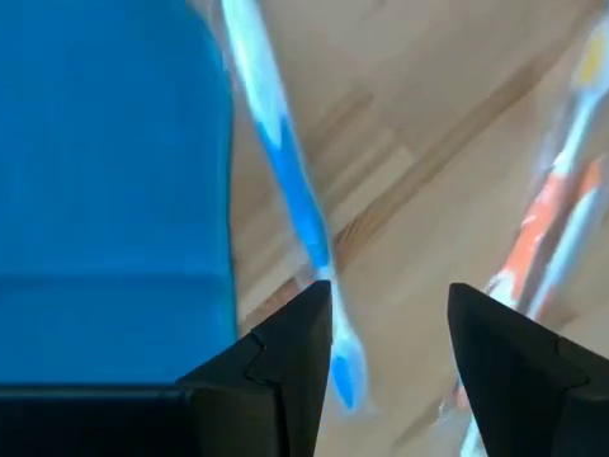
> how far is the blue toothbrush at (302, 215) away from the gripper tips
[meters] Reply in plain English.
That's about 0.069m.
